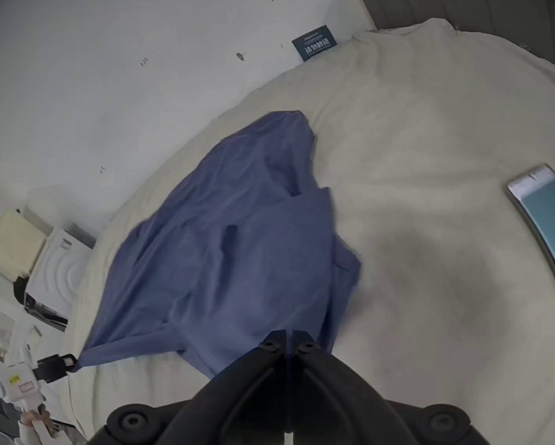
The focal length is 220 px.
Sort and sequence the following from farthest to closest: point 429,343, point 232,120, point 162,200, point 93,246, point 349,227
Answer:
point 93,246 > point 232,120 > point 162,200 > point 349,227 > point 429,343

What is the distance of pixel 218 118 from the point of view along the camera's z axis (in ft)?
2.85

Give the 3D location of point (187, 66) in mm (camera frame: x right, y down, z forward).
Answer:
(-402, -692, 770)

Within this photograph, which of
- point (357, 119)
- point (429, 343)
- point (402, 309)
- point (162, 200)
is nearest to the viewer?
point (429, 343)

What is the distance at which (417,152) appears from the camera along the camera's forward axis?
0.20 m

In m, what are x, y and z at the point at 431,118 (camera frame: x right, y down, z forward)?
(0.193, -0.137, 0.215)

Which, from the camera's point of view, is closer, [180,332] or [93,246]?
[180,332]

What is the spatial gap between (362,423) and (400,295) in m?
0.13

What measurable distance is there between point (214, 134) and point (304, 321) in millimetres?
719

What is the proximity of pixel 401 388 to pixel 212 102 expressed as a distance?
111.4 centimetres

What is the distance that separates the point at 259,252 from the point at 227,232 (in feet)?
0.20

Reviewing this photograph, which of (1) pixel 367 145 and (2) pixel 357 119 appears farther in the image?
(2) pixel 357 119

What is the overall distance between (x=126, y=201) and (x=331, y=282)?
4.405ft

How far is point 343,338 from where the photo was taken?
0.508ft

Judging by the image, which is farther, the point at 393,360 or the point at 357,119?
the point at 357,119

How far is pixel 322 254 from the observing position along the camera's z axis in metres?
0.20

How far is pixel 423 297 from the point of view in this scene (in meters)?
0.14

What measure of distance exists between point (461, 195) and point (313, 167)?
184 millimetres

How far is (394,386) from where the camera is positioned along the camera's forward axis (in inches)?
4.40

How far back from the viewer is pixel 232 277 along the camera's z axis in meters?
0.23

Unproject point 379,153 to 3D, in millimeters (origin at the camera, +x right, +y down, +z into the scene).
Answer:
(118, -82, 234)

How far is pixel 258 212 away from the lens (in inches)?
10.37

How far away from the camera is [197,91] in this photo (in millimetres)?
859
